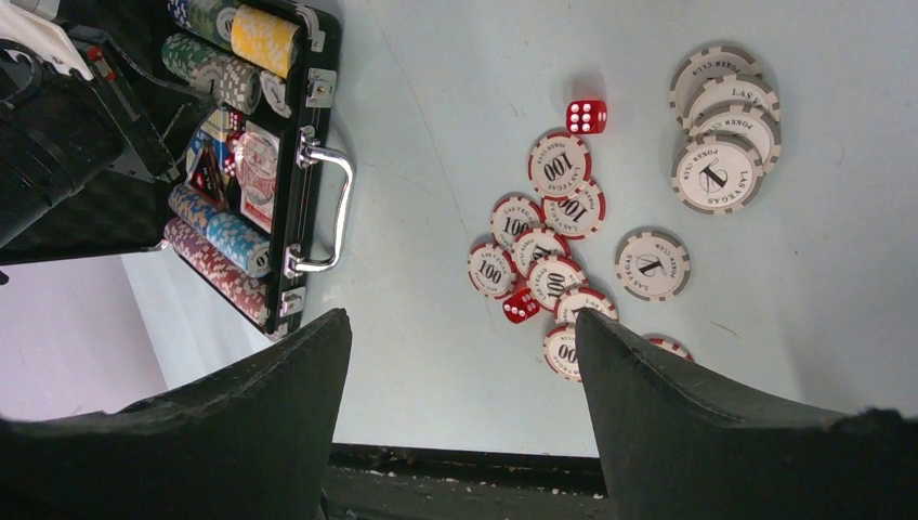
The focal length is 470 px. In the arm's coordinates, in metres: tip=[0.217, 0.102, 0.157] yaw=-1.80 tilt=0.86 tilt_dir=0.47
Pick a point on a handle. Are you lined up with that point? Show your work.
Handle: at (311, 154)
Spot straight below the gripper: (621, 233)
Gap right in the image ≈ -0.230 m
Gap up in the image ≈ 0.043 m
Image right, in the arm's axes = (cos(yaw), sin(yaw)) = (cos(-1.80), sin(-1.80)) = (-0.227, -0.974)
Image up, in the arm's axes = (-sin(yaw), cos(yaw)) = (0.974, -0.227)
Move = gap right × image right + gap up × image up = -0.230 × (-0.227, -0.974) + 0.043 × (0.974, -0.227) = (0.094, 0.214) m
New position = tip + move = (0.217, 0.102) + (0.094, 0.214) = (0.311, 0.316) m
Distance to move = √(0.094² + 0.214²) = 0.234 m
Lined up (within 0.02 m)? 0.234 ≥ 0.02, so no
